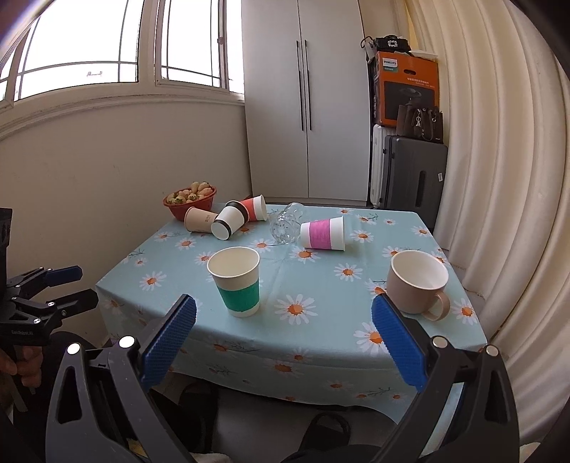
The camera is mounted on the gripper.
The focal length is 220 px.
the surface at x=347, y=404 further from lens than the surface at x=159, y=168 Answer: no
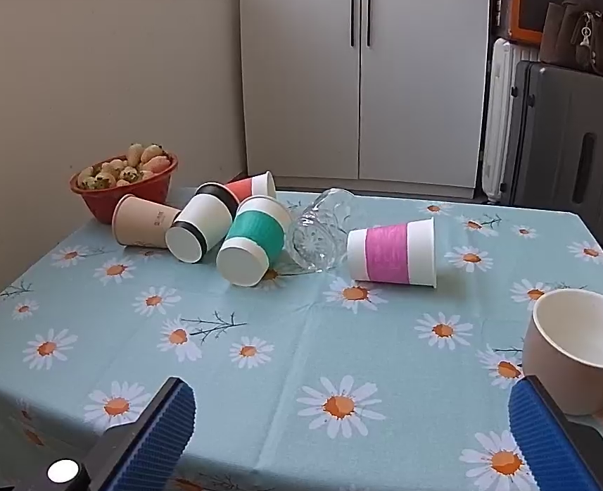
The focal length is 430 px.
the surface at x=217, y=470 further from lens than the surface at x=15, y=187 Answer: no
